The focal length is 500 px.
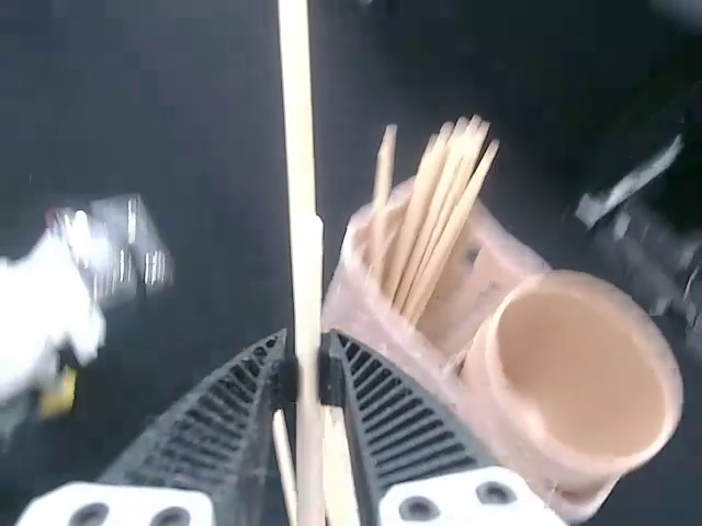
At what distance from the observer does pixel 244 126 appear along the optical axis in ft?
1.452

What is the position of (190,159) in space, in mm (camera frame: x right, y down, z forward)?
(-128, -79, 413)

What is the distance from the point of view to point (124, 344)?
0.333m

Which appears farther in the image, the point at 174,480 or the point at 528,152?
the point at 528,152

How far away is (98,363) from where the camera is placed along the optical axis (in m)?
0.324

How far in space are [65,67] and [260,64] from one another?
6.67 inches

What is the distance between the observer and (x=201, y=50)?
0.474 m

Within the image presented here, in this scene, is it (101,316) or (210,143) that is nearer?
(101,316)

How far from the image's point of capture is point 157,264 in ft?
1.196

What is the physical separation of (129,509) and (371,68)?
20.02 inches

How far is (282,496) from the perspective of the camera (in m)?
0.309

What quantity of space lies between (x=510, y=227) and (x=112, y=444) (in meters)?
0.364

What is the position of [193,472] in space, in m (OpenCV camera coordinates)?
(-0.024, 0.035, 0.081)

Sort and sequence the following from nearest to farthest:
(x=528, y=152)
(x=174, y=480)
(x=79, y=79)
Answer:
(x=174, y=480), (x=79, y=79), (x=528, y=152)

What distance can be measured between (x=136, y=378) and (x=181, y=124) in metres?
0.218

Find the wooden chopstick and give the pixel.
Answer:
(298, 164)

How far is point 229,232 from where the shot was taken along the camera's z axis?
1.278 feet

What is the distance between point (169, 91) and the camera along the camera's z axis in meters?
0.441

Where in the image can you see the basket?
[368,292]
